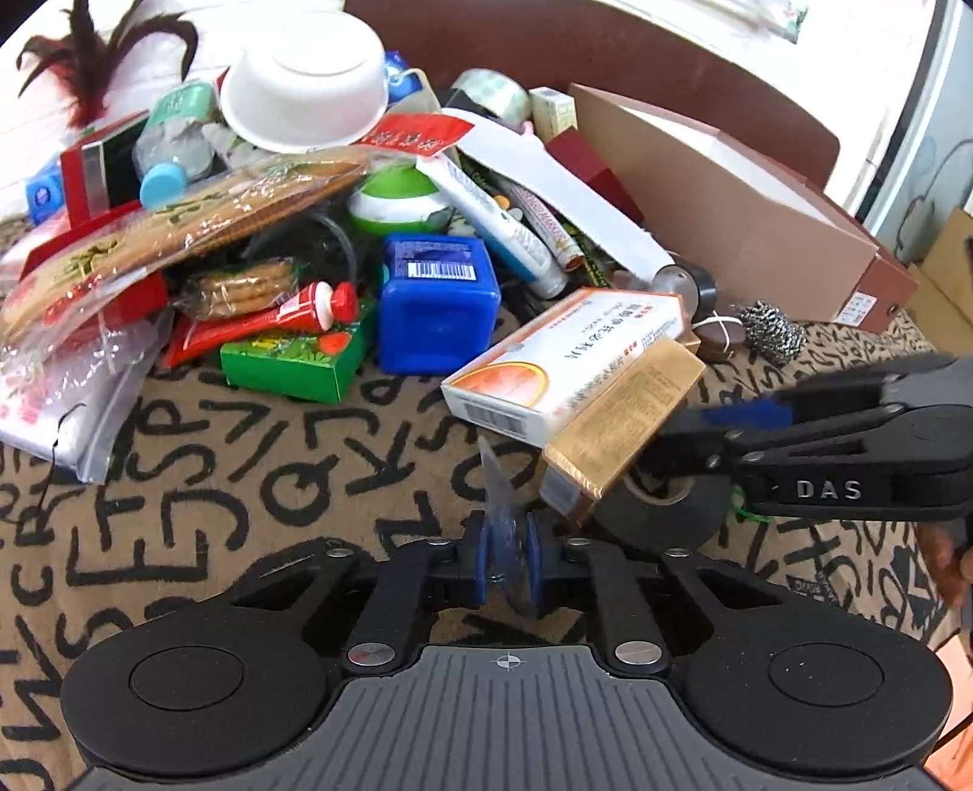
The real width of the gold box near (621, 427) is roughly 2.5 centimeters.
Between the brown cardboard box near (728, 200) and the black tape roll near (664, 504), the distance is 24.6 centimeters.
